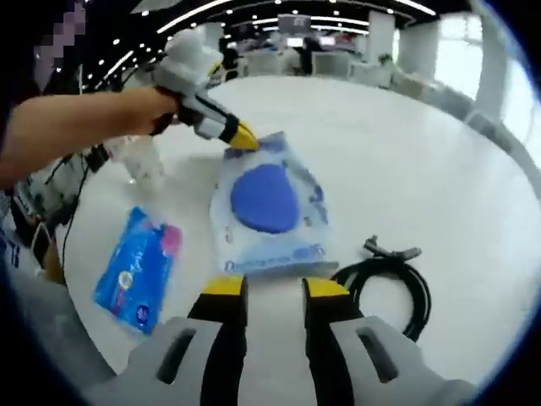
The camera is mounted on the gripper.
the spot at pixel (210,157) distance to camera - 0.29 metres
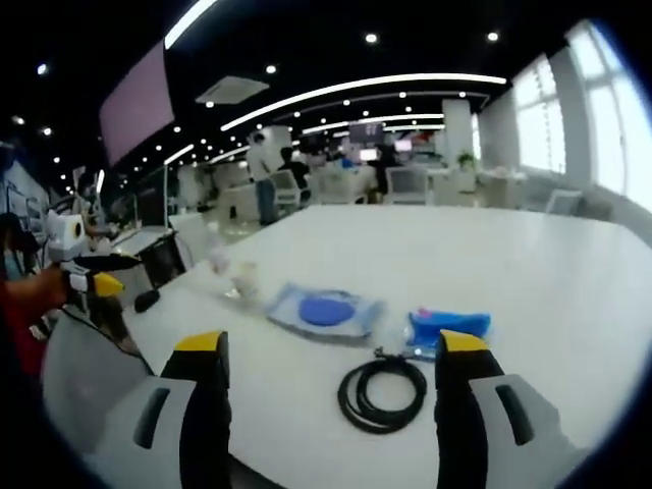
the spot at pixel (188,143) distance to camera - 4.30 metres
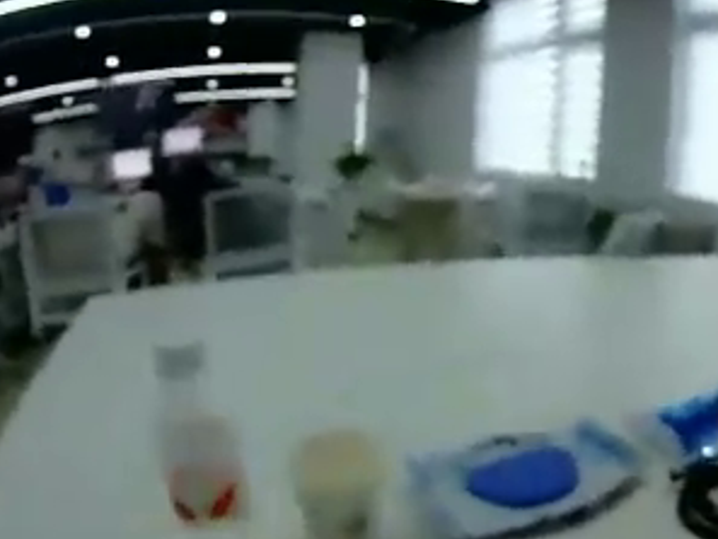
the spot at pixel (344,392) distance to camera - 0.59 metres
